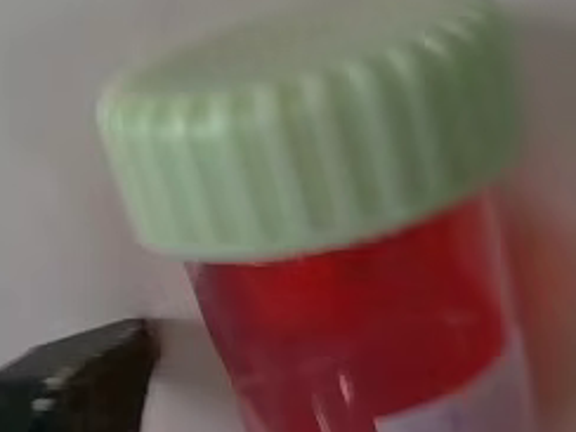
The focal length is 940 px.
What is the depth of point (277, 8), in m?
0.093
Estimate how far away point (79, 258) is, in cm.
10.0
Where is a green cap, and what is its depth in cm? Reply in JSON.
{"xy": [310, 149], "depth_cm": 7.0}
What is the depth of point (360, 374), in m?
0.083
